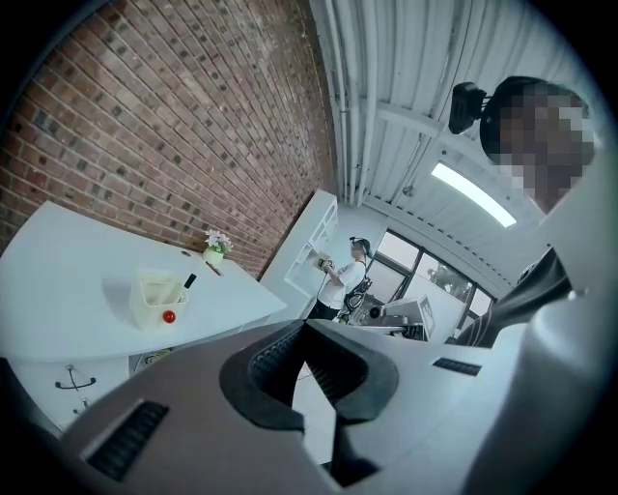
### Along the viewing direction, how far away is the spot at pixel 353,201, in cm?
274.2 centimeters

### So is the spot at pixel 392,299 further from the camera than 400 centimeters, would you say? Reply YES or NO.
NO

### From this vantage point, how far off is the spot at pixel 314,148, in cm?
135.0 centimeters

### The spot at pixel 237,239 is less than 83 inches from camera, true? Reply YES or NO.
YES

